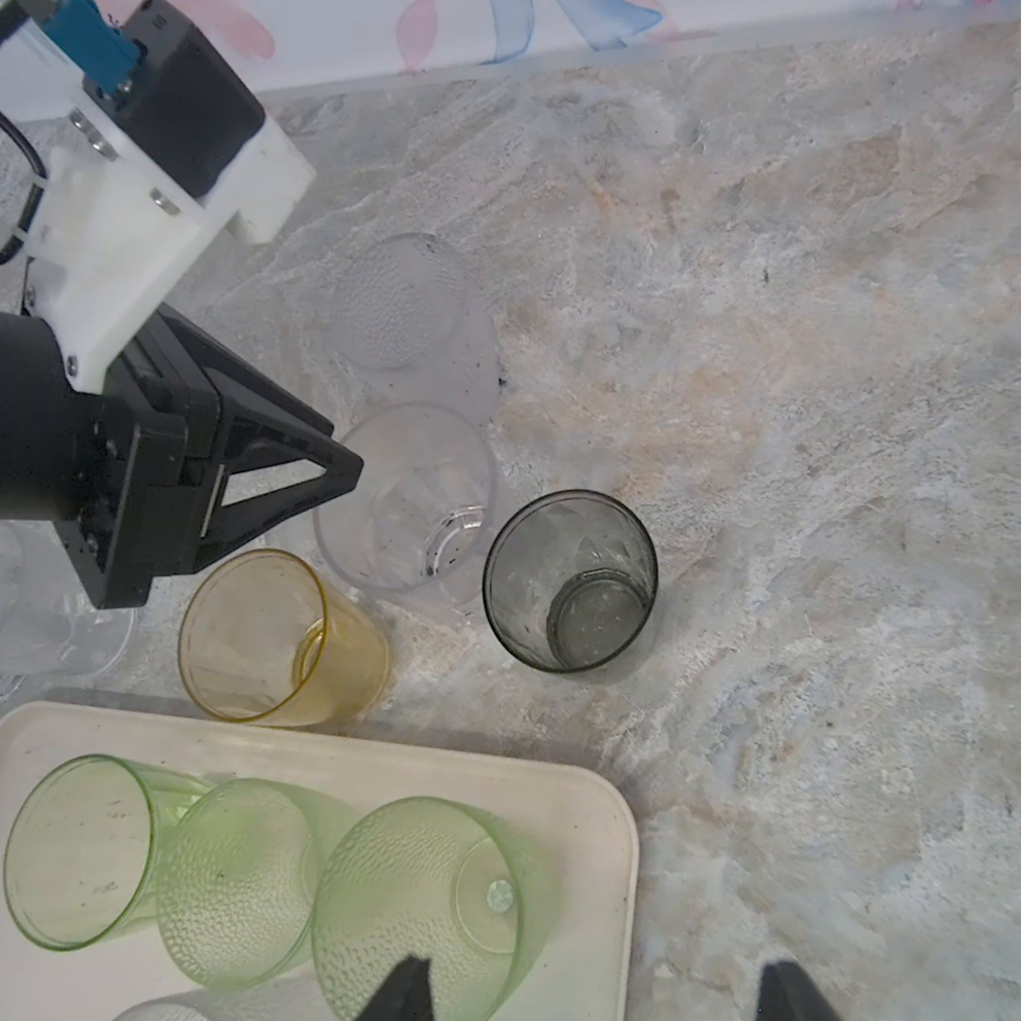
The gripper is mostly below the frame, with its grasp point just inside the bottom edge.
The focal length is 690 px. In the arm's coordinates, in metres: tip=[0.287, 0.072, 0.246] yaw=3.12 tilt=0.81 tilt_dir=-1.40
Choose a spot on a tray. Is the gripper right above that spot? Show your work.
Tray: pixel (6, 1006)
Spot straight below the gripper: (690, 891)
Error right in the image ≈ -0.360 m
Error up in the image ≈ -0.056 m
Image right, in the arm's axes = (cos(yaw), sin(yaw)) = (cos(3.12), sin(3.12)) = (-1.000, 0.022)
Image up, in the arm's axes = (-sin(yaw), cos(yaw)) = (-0.022, -1.000)
Move = error right × image right + error up × image up = -0.360 × (-1.000, 0.022) + (-0.056) × (-0.022, -1.000) = (0.361, 0.048) m
Target = tip + move = (0.287, 0.072) + (0.361, 0.048) = (0.648, 0.120) m
Distance to move = √(0.361² + 0.048²) = 0.364 m
Lined up (within 0.02 m)? 0.364 ≥ 0.02, so no
